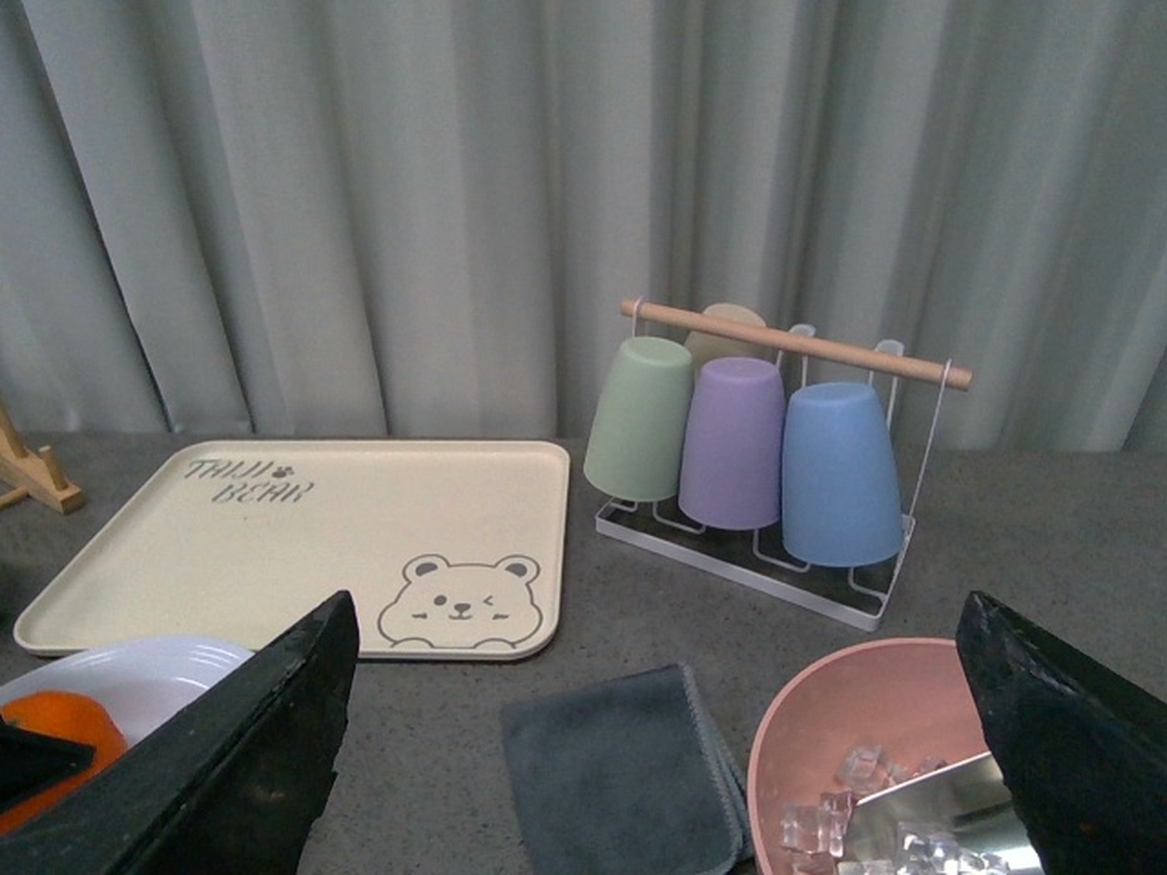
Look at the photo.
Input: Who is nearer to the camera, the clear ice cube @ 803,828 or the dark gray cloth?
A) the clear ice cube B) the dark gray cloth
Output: A
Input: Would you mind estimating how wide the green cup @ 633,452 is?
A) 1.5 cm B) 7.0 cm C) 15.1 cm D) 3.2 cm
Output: B
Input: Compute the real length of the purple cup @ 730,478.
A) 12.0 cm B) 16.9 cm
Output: A
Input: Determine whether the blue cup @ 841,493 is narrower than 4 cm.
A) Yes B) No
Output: B
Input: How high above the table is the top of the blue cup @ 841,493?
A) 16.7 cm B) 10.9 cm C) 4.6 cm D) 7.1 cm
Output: A
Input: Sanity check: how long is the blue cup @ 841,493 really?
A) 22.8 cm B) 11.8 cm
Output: B
